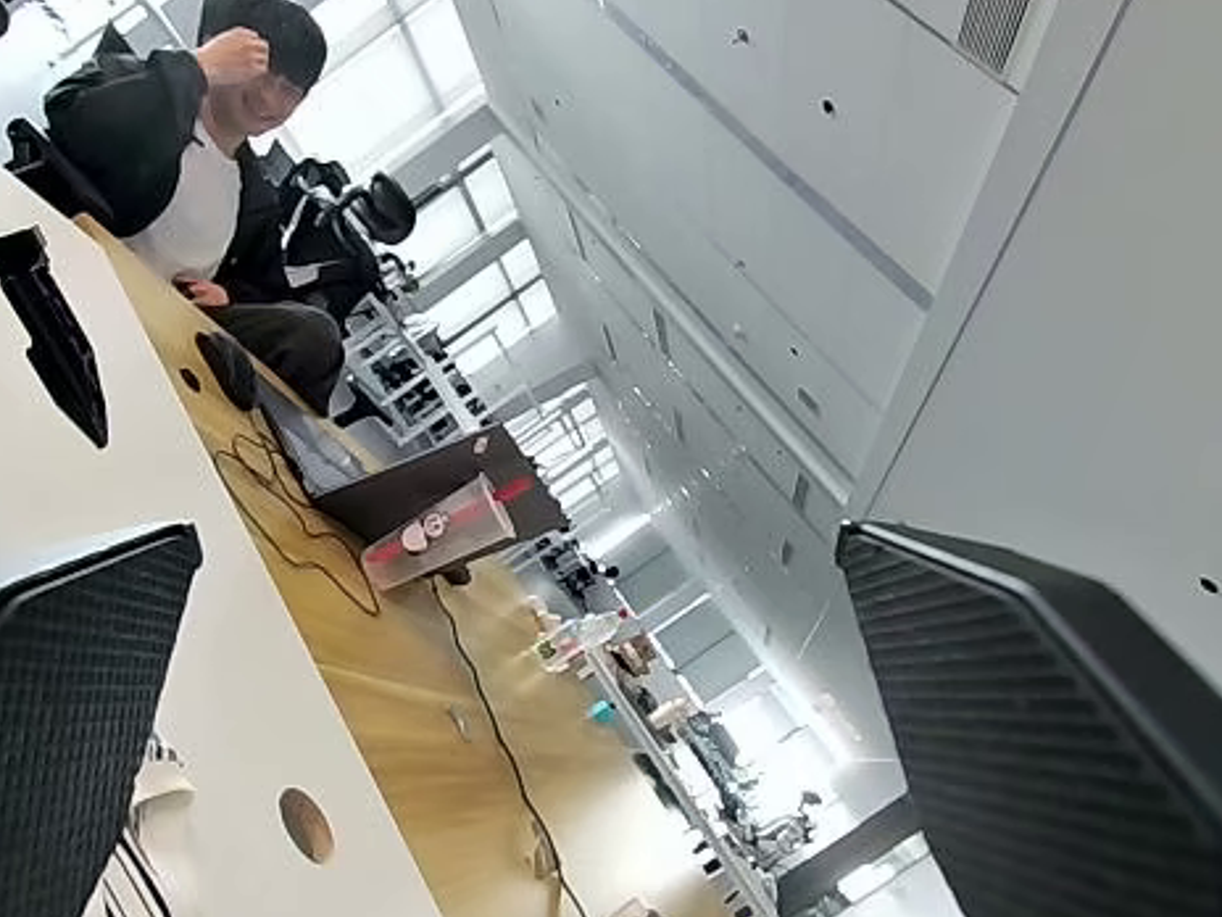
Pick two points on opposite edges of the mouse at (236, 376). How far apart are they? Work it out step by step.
Physical size ≈ 9.2 cm
Endpoints: (210, 332), (255, 407)
Size in pixels = √((255 − 210)² + (407 − 332)²) = 87 px
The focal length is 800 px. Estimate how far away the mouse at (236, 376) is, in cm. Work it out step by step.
Depth = focal length × physical size / size in pixels = 800 × 9.2 / 87 = 84.6 cm
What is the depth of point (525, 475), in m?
0.932
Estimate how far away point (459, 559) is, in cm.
94.6
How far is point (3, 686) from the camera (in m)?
0.065
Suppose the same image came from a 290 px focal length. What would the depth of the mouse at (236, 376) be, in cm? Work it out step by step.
Depth = focal length × physical size / size in pixels = 290 × 9.2 / 87 = 30.7 cm
